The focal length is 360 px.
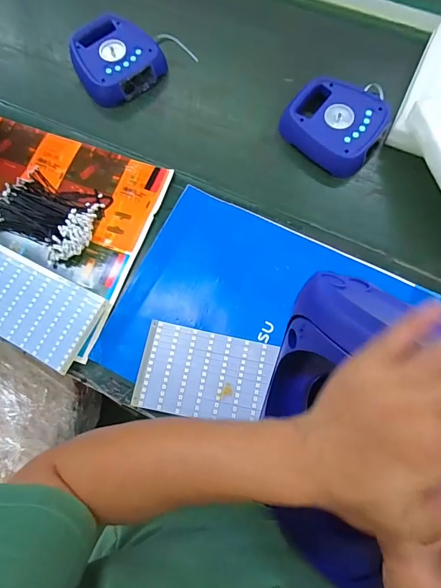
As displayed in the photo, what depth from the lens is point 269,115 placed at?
690 mm

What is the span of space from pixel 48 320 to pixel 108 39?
544 mm

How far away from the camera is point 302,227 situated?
615 millimetres

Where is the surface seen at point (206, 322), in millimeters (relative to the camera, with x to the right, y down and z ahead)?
(-22, 46, 591)

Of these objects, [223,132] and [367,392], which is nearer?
[367,392]

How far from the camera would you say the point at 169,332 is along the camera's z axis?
0.573m

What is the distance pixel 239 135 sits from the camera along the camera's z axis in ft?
2.268

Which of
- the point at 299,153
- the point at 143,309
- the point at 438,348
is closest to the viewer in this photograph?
the point at 438,348

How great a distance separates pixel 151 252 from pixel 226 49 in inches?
16.28

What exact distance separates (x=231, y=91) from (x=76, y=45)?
0.304 metres

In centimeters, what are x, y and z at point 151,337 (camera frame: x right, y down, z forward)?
(-10.7, 6.8, 56.6)

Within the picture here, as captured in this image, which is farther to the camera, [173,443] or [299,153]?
[299,153]

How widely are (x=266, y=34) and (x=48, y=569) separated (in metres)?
0.801

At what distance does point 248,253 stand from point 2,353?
2.169ft

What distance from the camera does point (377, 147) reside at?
26.18 inches

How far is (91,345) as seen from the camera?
578 mm

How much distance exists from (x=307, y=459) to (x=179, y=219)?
477 mm

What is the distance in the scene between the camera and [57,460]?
0.281 meters

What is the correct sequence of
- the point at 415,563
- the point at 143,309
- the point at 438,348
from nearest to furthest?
the point at 438,348 → the point at 415,563 → the point at 143,309

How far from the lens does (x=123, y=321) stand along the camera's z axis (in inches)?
23.03

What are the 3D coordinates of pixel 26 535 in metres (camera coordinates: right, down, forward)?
(-0.115, 0.143, 0.216)

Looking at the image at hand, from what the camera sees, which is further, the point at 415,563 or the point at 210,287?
the point at 210,287

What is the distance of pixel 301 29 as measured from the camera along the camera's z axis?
662 mm
